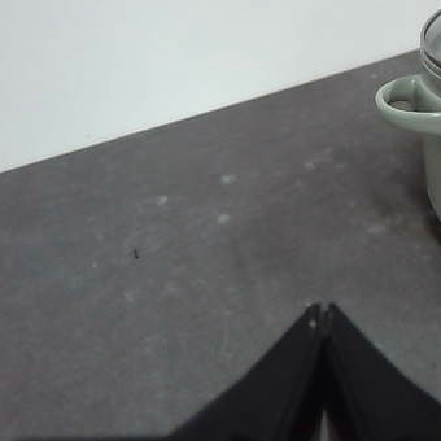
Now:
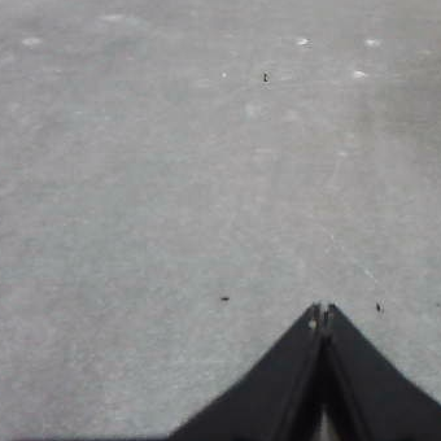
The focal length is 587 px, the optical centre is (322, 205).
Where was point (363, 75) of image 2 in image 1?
[228, 218]
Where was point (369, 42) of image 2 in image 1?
[225, 179]
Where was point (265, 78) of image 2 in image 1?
[136, 254]
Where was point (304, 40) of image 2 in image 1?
[164, 198]
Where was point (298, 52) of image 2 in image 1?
[162, 213]
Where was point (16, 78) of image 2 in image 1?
out of view
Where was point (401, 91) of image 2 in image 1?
[265, 224]
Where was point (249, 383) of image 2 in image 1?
on the gripper
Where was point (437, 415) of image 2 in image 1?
on the gripper
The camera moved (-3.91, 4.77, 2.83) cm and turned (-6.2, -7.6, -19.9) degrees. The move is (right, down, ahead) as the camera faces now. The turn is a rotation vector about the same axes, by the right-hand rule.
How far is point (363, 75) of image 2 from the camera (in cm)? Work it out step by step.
Same point in image 1: (228, 218)
Lens distortion: small
Corrected for the turn = (228, 218) rotated by (6.2, 7.6, 19.9) degrees = (317, 136)
Parallax in y = 136 - 75 = 61 px
Pixels from centre = 136 - 205 = -69 px
Depth = (focal length * move down - pixels from centre * move ahead) / parallax = (587 * 4.77 - (-69) * 2.83) / 61 = (2799.99 - (-195.27)) / 61 = 2995.26 / 61 = 49.1 cm
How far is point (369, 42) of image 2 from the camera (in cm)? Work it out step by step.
Same point in image 1: (225, 179)
Lens distortion: small
Corrected for the turn = (225, 179) rotated by (6.2, 7.6, 19.9) degrees = (327, 98)
Parallax in y = 98 - 42 = 56 px
Pixels from centre = 98 - 205 = -107 px
Depth = (focal length * move down - pixels from centre * move ahead) / parallax = (587 * 4.77 - (-107) * 2.83) / 56 = (2799.99 - (-302.81)) / 56 = 3102.8 / 56 = 55.4 cm
